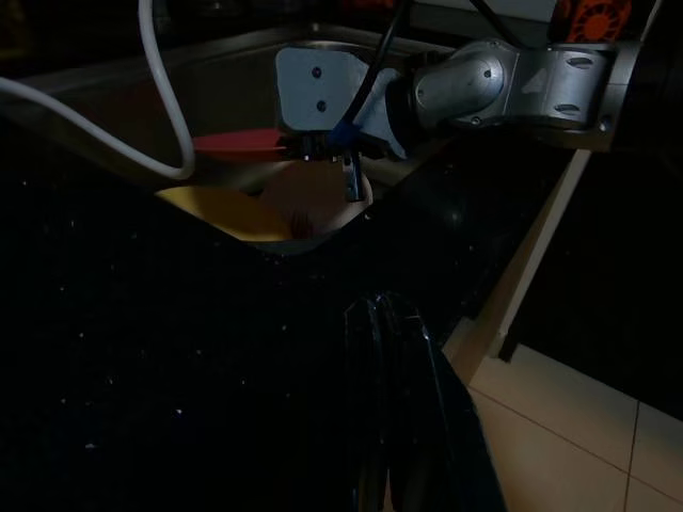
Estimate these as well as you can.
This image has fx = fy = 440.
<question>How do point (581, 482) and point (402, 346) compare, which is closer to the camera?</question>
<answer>point (402, 346)</answer>
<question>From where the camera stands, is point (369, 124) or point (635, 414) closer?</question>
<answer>point (369, 124)</answer>
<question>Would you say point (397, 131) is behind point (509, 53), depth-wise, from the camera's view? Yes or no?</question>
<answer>Yes.</answer>
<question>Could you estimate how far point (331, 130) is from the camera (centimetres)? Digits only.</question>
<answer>28.6</answer>
